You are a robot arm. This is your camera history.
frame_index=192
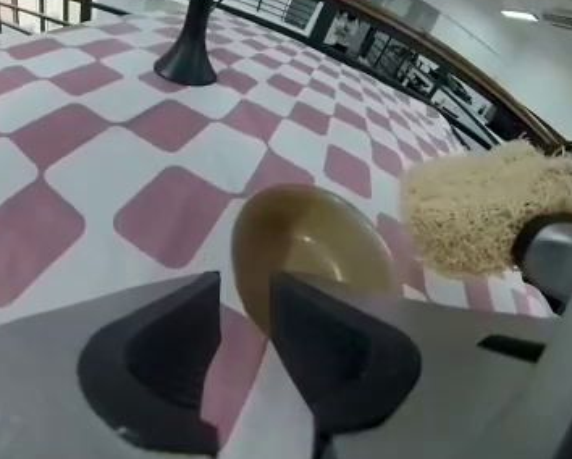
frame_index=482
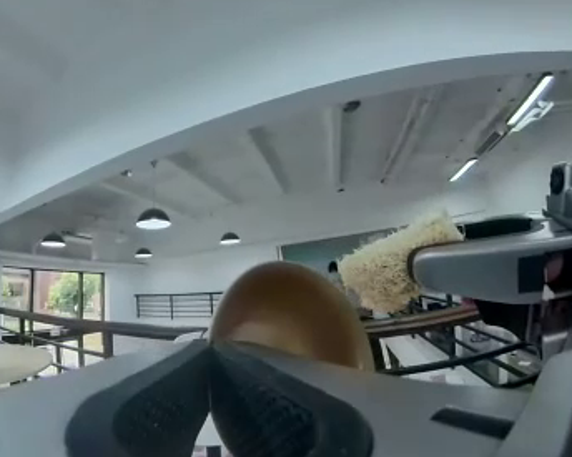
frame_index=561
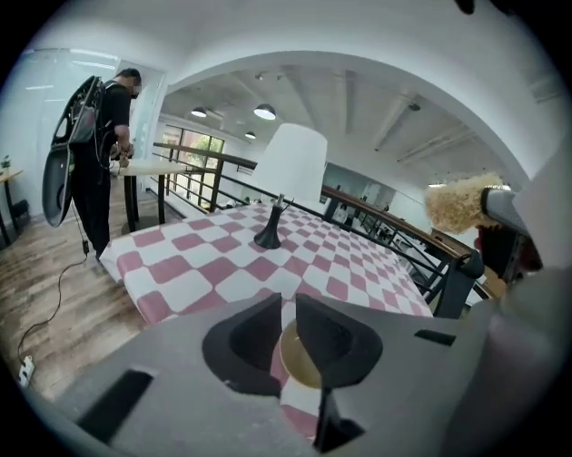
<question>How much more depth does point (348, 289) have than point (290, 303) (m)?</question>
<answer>0.097 m</answer>
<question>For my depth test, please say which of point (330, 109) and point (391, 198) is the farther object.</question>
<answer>point (391, 198)</answer>
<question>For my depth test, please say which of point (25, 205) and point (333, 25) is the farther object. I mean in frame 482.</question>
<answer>point (25, 205)</answer>
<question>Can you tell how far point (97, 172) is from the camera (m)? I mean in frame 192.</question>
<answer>0.154 m</answer>
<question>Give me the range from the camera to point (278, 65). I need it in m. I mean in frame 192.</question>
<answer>0.452 m</answer>
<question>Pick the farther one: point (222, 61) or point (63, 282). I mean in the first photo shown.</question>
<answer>point (222, 61)</answer>
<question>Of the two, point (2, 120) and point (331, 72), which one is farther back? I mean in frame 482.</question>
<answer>point (2, 120)</answer>
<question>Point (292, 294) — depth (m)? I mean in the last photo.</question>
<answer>0.309 m</answer>
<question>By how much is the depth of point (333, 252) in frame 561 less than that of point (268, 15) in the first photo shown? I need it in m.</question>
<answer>4.114 m</answer>
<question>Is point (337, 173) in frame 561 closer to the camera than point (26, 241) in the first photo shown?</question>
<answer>no</answer>
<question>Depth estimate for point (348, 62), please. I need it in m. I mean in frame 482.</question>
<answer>1.238 m</answer>
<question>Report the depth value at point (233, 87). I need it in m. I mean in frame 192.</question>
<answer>0.312 m</answer>
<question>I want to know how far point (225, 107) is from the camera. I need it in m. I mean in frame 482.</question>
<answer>1.324 m</answer>
